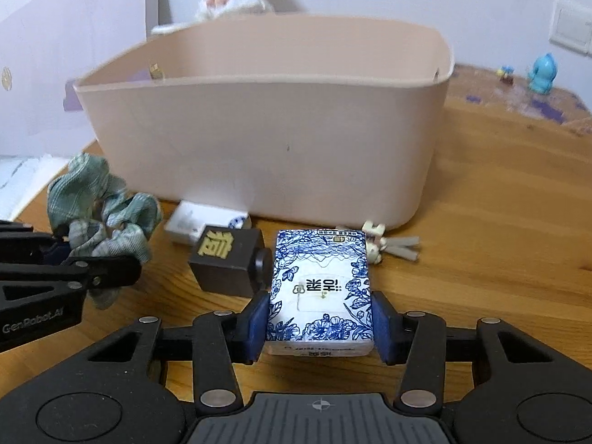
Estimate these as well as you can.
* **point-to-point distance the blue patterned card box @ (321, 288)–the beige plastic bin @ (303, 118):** 94 millimetres
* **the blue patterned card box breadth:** 40 millimetres
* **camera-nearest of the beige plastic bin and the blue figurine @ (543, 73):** The beige plastic bin
